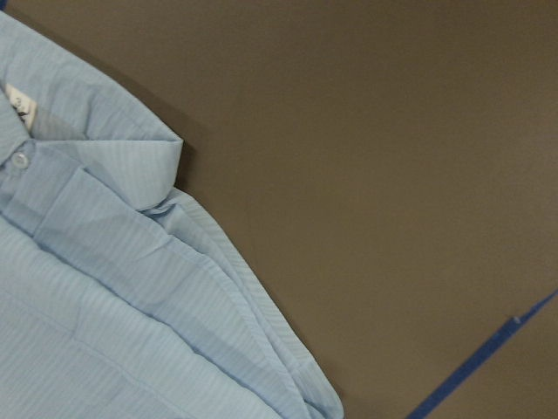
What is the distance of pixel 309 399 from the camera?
0.298 metres

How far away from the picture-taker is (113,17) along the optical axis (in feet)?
0.822

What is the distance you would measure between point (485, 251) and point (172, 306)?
21.8cm

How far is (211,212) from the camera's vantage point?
0.276 metres

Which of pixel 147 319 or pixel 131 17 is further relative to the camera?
pixel 147 319

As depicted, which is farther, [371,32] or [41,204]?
[41,204]

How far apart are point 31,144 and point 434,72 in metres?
0.268

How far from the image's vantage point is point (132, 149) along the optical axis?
268 mm

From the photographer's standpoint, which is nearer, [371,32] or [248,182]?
[371,32]

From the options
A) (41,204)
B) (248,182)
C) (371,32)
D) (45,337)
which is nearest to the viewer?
(371,32)

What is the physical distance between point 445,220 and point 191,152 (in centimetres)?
17.0

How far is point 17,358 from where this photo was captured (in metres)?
0.325

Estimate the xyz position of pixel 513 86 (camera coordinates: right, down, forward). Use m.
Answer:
(0.136, -0.071, 0.234)

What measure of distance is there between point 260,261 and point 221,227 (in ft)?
0.117

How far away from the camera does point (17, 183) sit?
11.31 inches

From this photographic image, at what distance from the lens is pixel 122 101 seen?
26.3 centimetres

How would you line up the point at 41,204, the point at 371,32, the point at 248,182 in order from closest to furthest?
1. the point at 371,32
2. the point at 248,182
3. the point at 41,204

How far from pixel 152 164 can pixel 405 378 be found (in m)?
0.231

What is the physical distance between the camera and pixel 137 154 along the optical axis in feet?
0.877

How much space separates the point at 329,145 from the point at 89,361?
248 millimetres

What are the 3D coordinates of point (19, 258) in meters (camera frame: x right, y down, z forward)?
(-0.196, 0.038, 0.302)

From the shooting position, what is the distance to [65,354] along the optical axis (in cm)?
31.7

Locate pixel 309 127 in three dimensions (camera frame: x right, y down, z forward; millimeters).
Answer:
(18, -51, 253)
